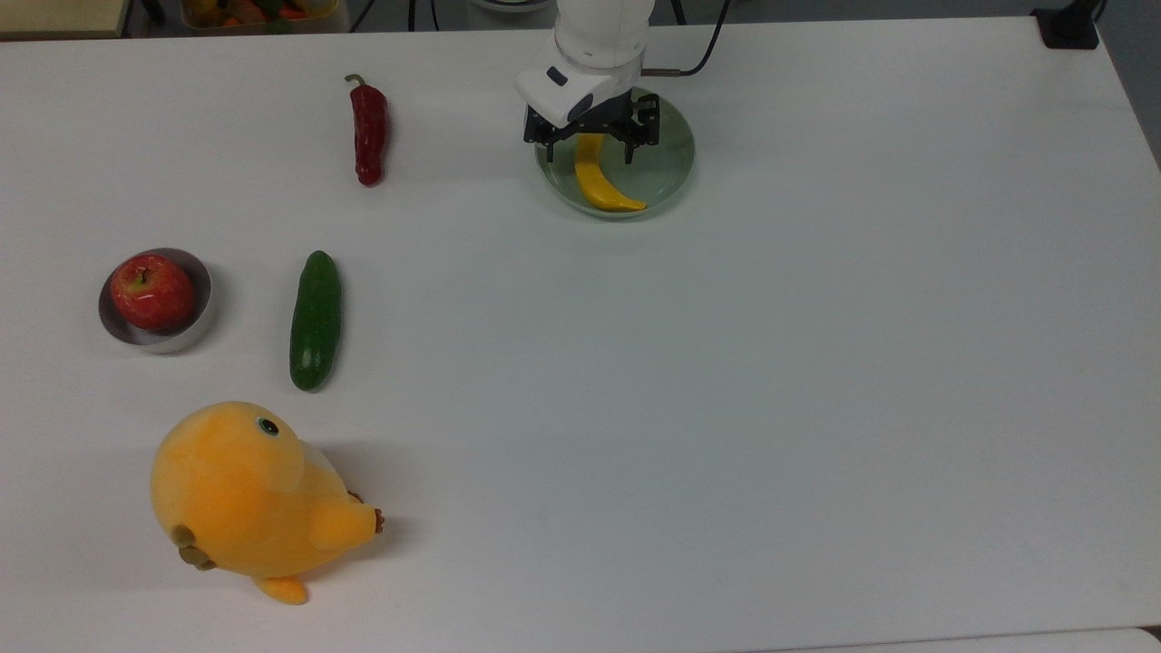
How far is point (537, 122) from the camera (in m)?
0.872
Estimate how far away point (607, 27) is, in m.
0.689
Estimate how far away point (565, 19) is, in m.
0.710
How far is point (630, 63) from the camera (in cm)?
74.6
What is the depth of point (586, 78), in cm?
74.4
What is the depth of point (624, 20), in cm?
68.5
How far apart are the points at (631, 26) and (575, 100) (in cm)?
8.5
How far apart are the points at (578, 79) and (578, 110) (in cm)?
2.9
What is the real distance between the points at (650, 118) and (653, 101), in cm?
1.8
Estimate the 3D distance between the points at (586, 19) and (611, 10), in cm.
2.6
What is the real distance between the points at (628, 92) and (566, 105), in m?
0.093
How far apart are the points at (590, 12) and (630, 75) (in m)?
0.102
